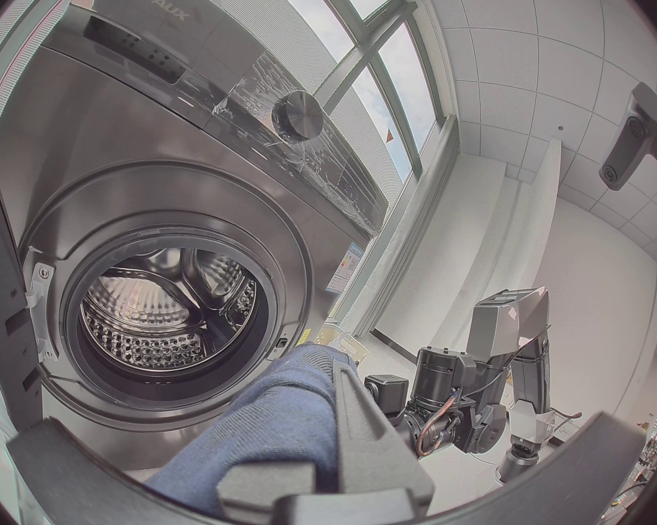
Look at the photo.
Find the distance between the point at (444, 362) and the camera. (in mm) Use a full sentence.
The point at (444, 362) has a depth from the camera of 183mm.

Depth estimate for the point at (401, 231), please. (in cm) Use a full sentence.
In this image, the depth of the point at (401, 231) is roughly 196cm.

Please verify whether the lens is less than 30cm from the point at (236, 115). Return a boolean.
true

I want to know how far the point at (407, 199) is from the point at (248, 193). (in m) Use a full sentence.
From the point at (407, 199) to the point at (248, 193) it is 2.14m.

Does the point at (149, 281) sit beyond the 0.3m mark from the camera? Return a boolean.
true

